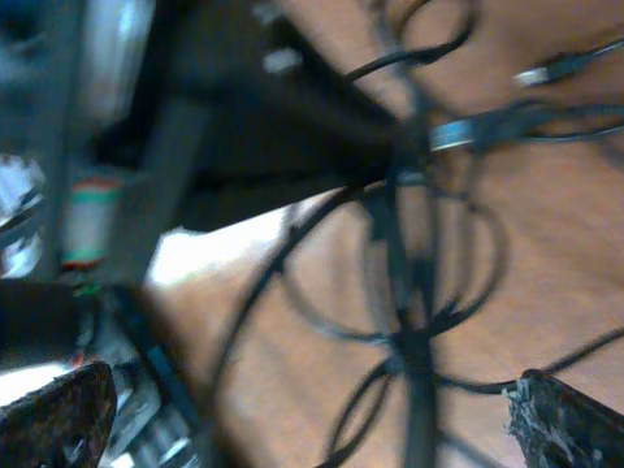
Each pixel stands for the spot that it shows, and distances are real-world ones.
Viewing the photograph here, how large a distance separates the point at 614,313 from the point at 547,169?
0.07 meters

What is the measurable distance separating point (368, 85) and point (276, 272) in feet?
0.40

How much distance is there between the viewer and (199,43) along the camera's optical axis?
2.85 inches

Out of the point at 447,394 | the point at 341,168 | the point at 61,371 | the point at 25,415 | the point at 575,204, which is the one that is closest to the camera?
the point at 25,415

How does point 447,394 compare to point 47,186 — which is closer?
point 47,186

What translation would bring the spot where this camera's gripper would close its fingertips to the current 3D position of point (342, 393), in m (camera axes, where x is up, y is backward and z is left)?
(-0.053, -0.137, -0.016)

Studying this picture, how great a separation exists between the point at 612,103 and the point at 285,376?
0.708 feet

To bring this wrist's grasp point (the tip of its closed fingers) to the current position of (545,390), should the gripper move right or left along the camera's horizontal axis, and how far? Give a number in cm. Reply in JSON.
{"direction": "right", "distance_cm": 4.5}

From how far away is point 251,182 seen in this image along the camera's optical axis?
4.10 inches

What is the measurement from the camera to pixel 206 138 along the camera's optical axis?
8.4 cm

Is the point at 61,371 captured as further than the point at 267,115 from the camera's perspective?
Yes

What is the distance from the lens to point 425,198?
0.711ft

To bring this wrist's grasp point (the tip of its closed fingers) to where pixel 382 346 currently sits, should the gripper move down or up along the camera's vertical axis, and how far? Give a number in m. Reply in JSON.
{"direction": "down", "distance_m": 0.025}

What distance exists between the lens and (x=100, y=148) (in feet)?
0.27

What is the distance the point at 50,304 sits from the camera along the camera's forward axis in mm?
268

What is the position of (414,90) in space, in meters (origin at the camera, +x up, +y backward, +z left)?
(0.077, -0.224, -0.055)

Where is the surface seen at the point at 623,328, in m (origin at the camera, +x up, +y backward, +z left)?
(-0.039, -0.172, -0.130)

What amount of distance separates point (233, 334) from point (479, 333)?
5.89 inches

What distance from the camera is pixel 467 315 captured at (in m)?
0.20

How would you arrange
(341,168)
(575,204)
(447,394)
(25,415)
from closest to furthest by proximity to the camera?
1. (25,415)
2. (341,168)
3. (575,204)
4. (447,394)

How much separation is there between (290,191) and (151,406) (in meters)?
0.21

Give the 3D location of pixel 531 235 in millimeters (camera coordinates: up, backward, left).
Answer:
(-1, -191, -101)

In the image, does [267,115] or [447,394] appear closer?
[267,115]

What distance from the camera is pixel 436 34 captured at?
0.721ft

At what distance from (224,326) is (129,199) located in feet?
0.64

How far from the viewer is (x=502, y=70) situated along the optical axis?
202 millimetres

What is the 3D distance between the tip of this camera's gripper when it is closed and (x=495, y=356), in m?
0.13
